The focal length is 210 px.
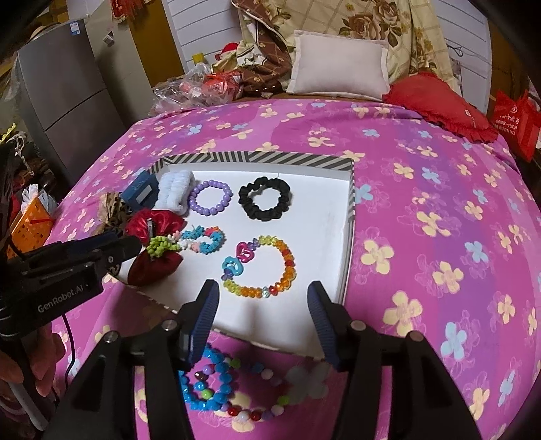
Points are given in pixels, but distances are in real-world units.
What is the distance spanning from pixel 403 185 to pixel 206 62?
1211 mm

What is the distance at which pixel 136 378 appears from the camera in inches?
5.63

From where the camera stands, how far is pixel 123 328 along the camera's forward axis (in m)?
0.182

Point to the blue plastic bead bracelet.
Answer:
[206,382]

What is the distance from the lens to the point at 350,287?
0.172 m

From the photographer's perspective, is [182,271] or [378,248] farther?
[182,271]

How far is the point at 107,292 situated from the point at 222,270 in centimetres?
17.6

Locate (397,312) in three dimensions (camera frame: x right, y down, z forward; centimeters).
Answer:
(12.2, 7.2, 14.5)

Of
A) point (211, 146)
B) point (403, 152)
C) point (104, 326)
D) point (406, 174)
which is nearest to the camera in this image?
point (104, 326)

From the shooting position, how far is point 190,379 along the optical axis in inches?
5.57

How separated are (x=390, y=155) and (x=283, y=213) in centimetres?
22.5

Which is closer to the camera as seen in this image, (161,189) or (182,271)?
(182,271)

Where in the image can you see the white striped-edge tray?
(350, 203)

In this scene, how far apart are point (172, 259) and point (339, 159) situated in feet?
0.774

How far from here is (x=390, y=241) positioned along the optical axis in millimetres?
191

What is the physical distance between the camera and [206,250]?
0.724 ft

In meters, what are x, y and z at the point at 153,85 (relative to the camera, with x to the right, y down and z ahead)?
(-0.752, -1.022, 1.039)

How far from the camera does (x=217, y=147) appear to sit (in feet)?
1.229

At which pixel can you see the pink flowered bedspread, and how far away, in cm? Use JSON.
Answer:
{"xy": [423, 190], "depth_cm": 22.5}

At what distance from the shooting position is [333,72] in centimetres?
56.9
